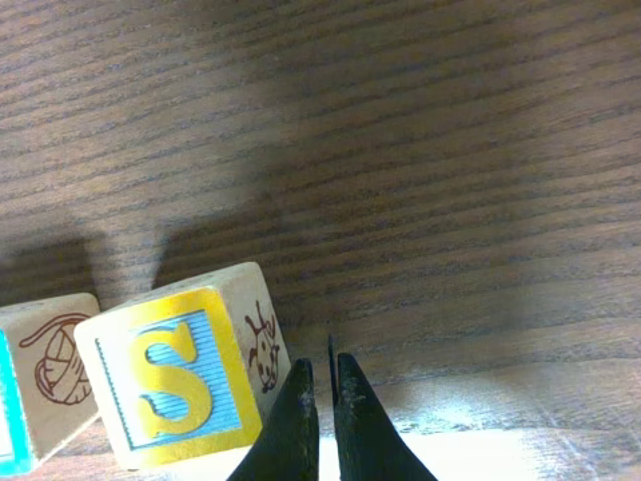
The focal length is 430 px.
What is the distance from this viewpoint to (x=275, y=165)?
10.2 cm

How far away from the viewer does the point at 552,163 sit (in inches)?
3.78

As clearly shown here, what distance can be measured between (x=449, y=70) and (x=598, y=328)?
6.7cm

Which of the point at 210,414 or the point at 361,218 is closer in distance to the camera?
the point at 210,414

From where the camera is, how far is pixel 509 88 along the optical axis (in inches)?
3.76

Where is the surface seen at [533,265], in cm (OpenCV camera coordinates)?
(4.8, 0.6, 9.8)

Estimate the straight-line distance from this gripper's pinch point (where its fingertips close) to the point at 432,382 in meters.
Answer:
0.029

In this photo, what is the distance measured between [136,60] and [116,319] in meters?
0.064

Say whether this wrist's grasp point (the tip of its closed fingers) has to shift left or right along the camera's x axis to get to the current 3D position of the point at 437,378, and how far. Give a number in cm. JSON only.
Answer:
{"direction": "right", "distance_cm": 2.9}

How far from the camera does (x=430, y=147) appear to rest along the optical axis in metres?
0.098

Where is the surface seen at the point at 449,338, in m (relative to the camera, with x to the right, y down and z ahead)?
(0.030, 0.023, 0.102)

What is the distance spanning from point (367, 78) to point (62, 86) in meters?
0.075

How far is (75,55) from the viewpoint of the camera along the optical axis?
104mm

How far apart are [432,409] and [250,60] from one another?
93 millimetres

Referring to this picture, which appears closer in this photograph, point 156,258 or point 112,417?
point 112,417

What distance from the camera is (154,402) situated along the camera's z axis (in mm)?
78

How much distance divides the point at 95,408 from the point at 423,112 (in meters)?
0.102

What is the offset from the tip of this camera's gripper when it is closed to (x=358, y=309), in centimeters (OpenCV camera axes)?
(1.0, -1.8, 0.8)

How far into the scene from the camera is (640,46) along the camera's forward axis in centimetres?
9.2

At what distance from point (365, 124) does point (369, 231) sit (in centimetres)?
2.5

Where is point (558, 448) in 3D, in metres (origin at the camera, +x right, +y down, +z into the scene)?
(0.056, 0.048, 0.101)

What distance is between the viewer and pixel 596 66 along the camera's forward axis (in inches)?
3.67

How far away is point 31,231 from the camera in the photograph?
4.31 inches
